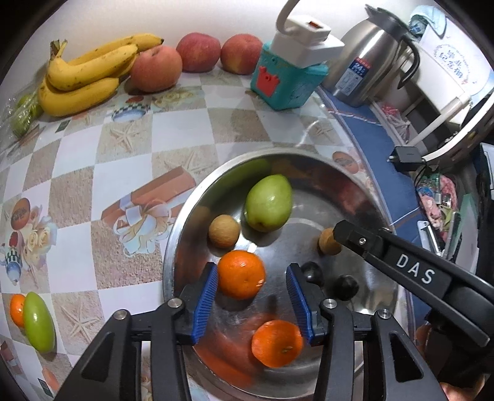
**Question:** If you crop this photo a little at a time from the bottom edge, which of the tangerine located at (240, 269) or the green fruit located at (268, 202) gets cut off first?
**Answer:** the tangerine

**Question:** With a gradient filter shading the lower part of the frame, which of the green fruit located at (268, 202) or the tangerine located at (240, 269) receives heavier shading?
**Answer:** the tangerine

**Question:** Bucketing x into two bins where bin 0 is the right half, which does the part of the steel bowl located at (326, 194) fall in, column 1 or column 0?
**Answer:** column 0

